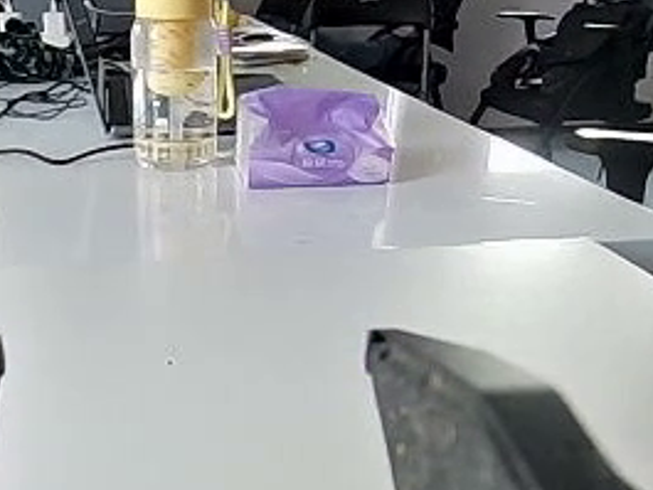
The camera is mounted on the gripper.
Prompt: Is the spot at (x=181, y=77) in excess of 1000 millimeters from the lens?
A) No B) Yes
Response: A

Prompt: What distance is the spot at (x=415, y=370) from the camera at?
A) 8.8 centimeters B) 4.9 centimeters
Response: A

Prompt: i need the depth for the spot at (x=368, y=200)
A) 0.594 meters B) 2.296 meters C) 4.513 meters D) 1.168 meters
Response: A

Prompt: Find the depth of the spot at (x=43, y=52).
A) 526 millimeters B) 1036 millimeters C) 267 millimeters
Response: B

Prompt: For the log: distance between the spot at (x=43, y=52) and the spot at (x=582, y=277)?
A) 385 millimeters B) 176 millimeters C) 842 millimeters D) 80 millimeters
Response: C

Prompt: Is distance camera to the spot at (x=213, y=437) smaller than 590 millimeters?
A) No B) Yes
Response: B

